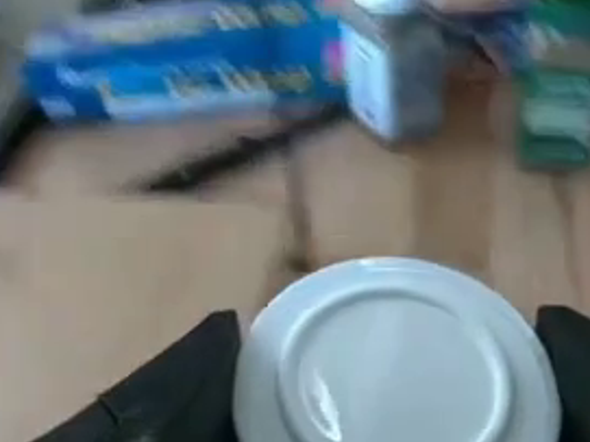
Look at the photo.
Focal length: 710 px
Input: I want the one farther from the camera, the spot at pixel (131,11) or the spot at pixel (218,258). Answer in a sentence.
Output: Checking the spot at pixel (131,11) against the spot at pixel (218,258), the farther from the camera turns out to be the spot at pixel (131,11).
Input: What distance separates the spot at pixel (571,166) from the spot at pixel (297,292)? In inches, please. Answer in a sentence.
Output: The real-world distance between the spot at pixel (571,166) and the spot at pixel (297,292) is approximately 13.4 inches.
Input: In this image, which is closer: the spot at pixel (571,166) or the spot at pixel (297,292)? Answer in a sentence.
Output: Depth-wise, of the spot at pixel (571,166) and the spot at pixel (297,292), the nearer is the spot at pixel (297,292).
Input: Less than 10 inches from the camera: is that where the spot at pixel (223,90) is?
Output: No
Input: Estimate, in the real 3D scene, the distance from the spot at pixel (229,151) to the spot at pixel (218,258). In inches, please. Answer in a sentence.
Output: The direct distance between the spot at pixel (229,151) and the spot at pixel (218,258) works out to 5.5 inches.
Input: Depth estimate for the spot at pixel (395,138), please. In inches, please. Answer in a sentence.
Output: From the lens, the spot at pixel (395,138) is about 17.1 inches away.
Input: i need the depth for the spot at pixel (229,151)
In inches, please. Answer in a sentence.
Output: The spot at pixel (229,151) appears at a camera distance of 18.0 inches.
